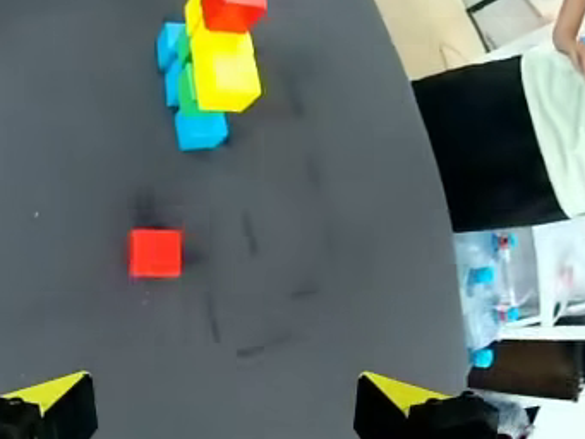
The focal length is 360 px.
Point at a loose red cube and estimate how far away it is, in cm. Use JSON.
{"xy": [155, 252], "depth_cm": 23.0}
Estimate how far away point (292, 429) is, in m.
0.29
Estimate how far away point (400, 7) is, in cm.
173.2
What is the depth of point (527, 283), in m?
1.26
